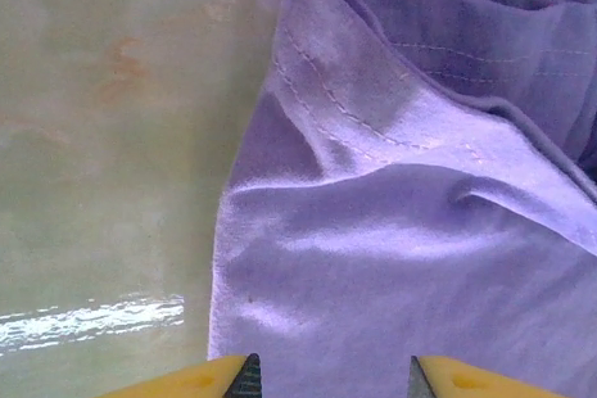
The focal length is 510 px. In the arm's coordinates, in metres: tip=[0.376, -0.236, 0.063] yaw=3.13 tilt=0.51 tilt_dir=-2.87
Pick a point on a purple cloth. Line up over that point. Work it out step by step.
Purple cloth: at (456, 205)
Going straight down, the gripper lands at: (263, 260)
Gap right in the image: about 0.059 m
Gap up in the image: about 0.005 m
Image right, in the arm's axes = (cos(yaw), sin(yaw)) = (cos(3.13), sin(3.13)) = (-1.000, 0.012)
Image up, in the arm's axes = (-sin(yaw), cos(yaw)) = (-0.012, -1.000)
Move = gap right * image right + gap up * image up = 0.059 * (-1.000, 0.012) + 0.005 * (-0.012, -1.000) = (-0.059, -0.004) m
Target = tip + move = (0.376, -0.236) + (-0.059, -0.004) = (0.317, -0.240) m
Length of the move = sqrt((-0.059)^2 + (-0.004)^2) = 0.059 m
Lined up before the move (within 0.02 m)? 0.059 >= 0.02, so no
